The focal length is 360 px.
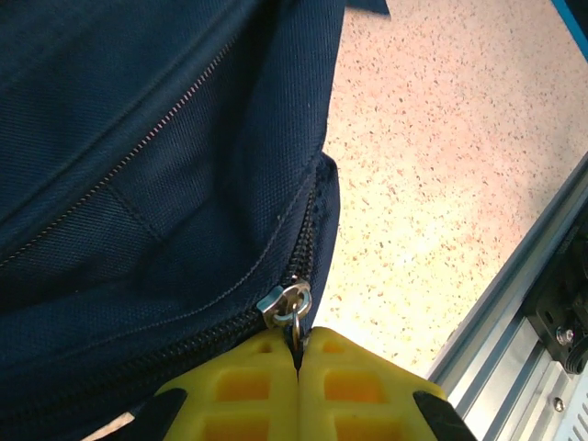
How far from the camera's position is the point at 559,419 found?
0.26 m

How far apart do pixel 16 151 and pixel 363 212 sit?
7.08 inches

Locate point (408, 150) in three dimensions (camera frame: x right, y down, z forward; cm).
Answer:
(8.6, -5.1, 26.3)

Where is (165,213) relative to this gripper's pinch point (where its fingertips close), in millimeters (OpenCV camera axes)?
(-46, -37, 34)

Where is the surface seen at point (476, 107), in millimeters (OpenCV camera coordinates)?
(162, -99, 313)

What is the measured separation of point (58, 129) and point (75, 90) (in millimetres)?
14

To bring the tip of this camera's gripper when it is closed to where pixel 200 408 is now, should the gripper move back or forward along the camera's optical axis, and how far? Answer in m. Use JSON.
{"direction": "back", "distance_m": 0.034}

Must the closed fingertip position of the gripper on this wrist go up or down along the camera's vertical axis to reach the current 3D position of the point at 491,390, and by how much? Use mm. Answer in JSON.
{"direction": "down", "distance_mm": 82}

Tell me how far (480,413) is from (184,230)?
0.761 ft

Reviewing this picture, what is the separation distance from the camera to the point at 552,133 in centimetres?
36.7

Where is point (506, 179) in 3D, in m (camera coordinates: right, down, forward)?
(0.187, -0.035, 0.310)

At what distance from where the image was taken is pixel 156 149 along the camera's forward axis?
0.12 metres

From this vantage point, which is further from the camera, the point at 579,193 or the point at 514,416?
the point at 579,193

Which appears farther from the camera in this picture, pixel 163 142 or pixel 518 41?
pixel 518 41

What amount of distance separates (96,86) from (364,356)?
0.12m

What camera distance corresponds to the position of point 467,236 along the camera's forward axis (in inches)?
10.62

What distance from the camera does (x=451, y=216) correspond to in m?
0.27

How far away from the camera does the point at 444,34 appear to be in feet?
1.04

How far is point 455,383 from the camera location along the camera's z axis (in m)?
0.23

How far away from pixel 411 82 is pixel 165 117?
22.3cm

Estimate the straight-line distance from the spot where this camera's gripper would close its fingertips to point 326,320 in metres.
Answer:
0.11

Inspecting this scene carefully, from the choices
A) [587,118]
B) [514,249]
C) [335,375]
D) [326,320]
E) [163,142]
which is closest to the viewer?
[335,375]

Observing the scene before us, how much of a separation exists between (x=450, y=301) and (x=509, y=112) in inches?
8.05

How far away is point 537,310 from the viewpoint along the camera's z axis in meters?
0.27

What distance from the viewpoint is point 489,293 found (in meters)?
0.27

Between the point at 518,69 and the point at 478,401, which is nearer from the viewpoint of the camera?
the point at 478,401

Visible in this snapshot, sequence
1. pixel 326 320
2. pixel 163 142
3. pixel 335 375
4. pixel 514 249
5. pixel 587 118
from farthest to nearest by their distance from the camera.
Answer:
pixel 587 118 → pixel 514 249 → pixel 326 320 → pixel 163 142 → pixel 335 375
